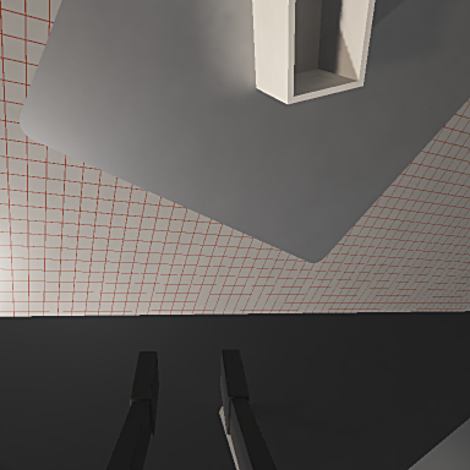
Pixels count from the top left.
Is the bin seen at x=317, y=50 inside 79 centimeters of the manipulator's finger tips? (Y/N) Y
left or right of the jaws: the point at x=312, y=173 Right
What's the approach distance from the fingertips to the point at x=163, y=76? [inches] About 8.9 inches
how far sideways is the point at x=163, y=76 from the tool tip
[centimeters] 2.1 centimeters to the left
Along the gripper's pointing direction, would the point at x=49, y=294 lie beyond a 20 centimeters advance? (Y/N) Y
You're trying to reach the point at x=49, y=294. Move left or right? Left
